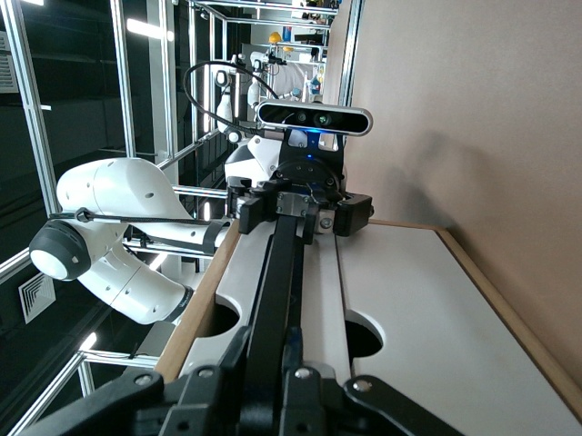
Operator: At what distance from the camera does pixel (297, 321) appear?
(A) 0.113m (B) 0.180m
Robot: B
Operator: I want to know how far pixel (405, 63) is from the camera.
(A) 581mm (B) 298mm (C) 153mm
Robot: A
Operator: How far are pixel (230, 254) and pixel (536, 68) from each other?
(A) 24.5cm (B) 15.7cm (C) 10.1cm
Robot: A
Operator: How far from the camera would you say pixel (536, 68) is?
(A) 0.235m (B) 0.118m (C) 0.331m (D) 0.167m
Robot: A
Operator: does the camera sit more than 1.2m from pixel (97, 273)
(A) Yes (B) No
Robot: B
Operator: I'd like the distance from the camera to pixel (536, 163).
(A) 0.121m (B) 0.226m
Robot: B
